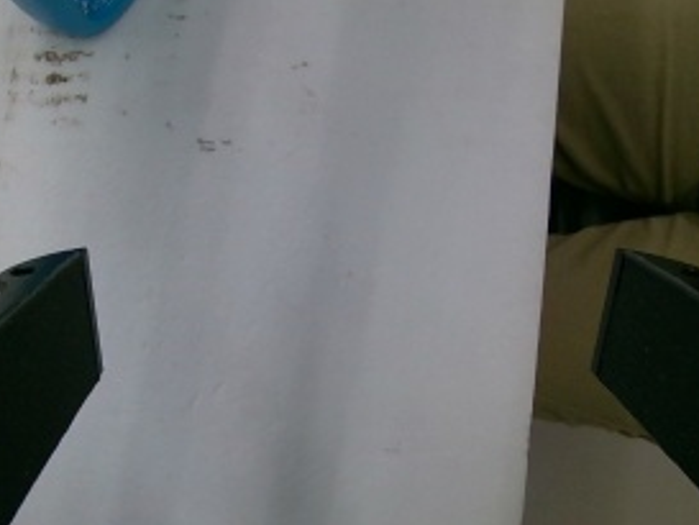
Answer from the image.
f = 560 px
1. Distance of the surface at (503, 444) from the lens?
10.2 inches
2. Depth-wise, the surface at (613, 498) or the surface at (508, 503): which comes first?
The surface at (508, 503)
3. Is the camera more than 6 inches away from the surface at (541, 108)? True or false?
True
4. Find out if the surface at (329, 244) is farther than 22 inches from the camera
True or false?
False
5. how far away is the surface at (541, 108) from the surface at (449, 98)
1.7 inches
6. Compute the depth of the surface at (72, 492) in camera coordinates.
9.6 inches
